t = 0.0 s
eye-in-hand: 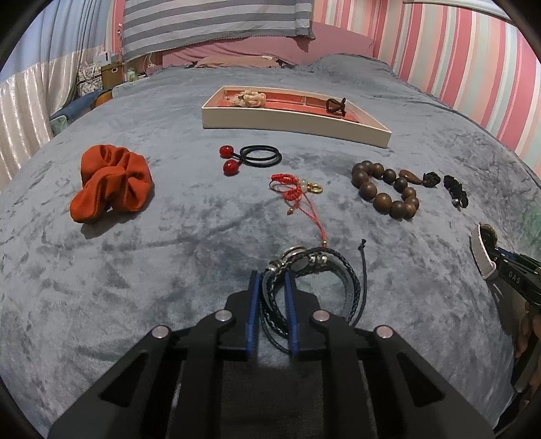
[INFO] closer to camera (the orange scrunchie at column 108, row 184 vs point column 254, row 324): point column 254, row 324
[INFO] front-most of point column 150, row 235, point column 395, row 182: point column 150, row 235
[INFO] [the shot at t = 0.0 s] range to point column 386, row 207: 18.9 centimetres
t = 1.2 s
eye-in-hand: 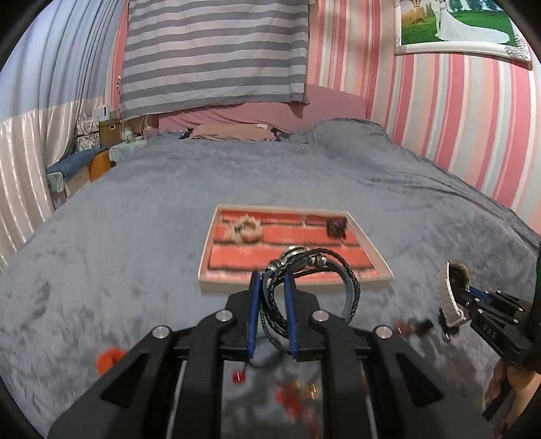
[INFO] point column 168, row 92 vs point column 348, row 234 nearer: point column 348, row 234
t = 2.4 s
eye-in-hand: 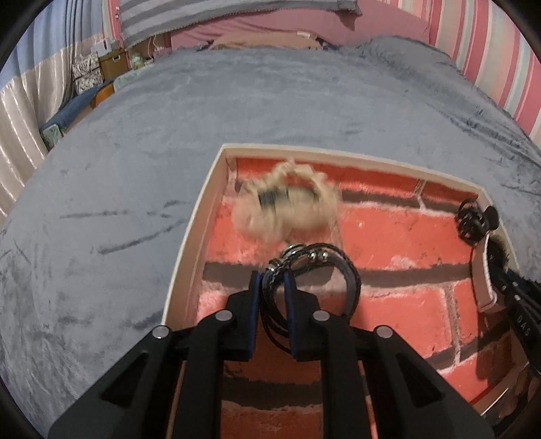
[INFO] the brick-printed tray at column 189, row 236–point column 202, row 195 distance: 3.2 centimetres
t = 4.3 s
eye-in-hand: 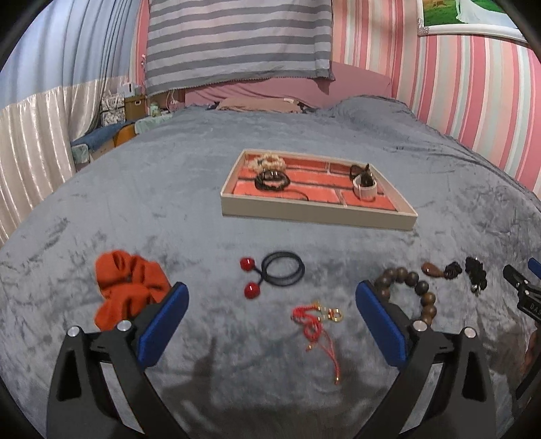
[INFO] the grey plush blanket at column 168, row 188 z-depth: 37.5 centimetres
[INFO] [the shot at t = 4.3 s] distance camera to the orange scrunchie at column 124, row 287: 14.3 centimetres
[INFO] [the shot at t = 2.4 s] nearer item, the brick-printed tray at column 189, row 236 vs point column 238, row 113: the brick-printed tray at column 189, row 236
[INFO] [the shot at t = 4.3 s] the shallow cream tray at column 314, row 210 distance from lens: 29.7 centimetres
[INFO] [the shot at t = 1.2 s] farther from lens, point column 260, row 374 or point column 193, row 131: point column 193, row 131
